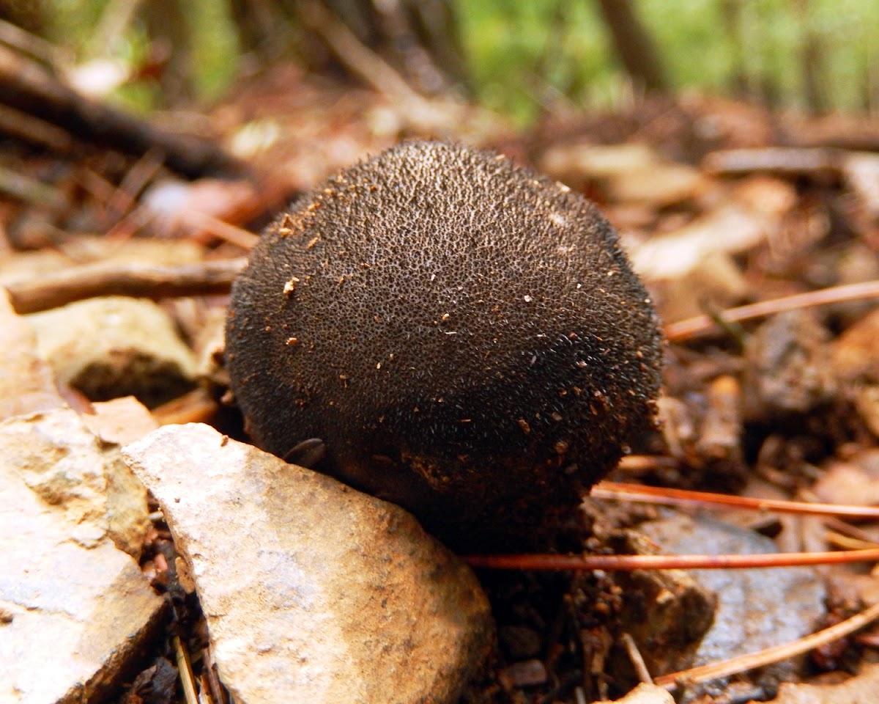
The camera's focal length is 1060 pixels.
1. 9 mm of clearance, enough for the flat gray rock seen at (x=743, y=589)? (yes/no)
No.
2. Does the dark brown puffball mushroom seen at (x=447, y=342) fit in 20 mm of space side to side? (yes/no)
No.
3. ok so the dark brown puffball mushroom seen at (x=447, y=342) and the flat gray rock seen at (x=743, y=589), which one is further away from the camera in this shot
flat gray rock
